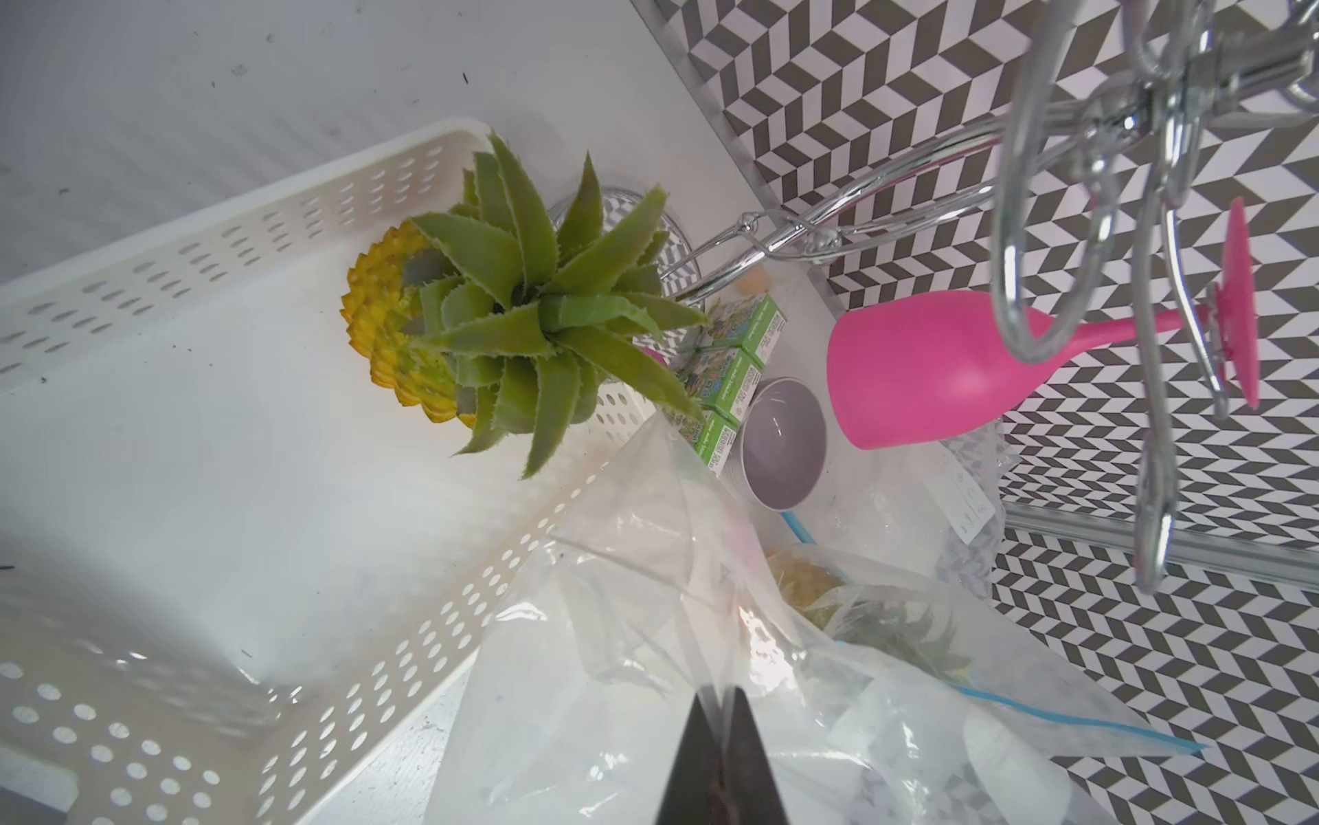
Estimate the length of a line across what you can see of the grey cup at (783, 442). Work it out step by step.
Actual size ≈ 11.7 cm
Edges: (760, 503), (806, 386)
Size in pixels = √((806 - 760)² + (503 - 386)²) = 126 px
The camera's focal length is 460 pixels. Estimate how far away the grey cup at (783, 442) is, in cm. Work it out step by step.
Depth = focal length × actual size / size in pixels = 460 × 11.7 / 126 = 42.7 cm
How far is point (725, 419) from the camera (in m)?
0.35
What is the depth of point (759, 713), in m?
0.15
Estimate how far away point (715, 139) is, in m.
0.46
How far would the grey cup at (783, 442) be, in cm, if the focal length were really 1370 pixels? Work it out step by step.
Depth = focal length × actual size / size in pixels = 1370 × 11.7 / 126 = 127.2 cm
